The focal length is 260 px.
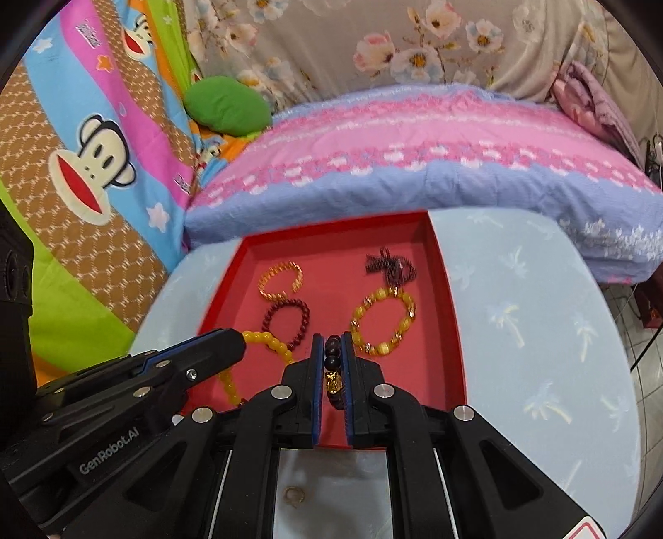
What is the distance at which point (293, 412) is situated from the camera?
0.240 feet

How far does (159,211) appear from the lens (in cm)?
41.6

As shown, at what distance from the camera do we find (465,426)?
0.058 meters

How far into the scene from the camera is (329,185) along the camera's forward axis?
1.314 feet

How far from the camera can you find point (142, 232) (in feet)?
1.213

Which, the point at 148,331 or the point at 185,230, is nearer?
the point at 148,331

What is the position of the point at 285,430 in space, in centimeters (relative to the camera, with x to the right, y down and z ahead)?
(-1.4, 4.5, 6.6)

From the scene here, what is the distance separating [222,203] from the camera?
0.469 meters

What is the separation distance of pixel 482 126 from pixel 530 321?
53.4 cm

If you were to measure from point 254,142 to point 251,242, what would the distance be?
0.589 m

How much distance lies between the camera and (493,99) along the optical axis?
0.669m

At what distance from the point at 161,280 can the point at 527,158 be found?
73.4 cm

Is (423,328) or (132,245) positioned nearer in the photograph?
(423,328)

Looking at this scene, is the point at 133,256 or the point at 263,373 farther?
the point at 133,256

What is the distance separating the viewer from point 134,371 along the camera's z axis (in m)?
0.098

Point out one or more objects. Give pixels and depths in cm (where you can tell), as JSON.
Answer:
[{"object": "grey floral sheet", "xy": [373, 46]}, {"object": "cartoon-monkey blanket", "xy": [95, 158]}, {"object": "pink-and-blue quilted pillow", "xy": [414, 166], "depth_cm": 38.1}, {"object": "dark bead bracelet", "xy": [332, 357]}]

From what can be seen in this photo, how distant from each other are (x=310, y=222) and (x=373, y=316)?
24.0cm

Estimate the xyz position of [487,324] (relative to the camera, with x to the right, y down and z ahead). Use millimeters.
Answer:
(149, 43, 212)
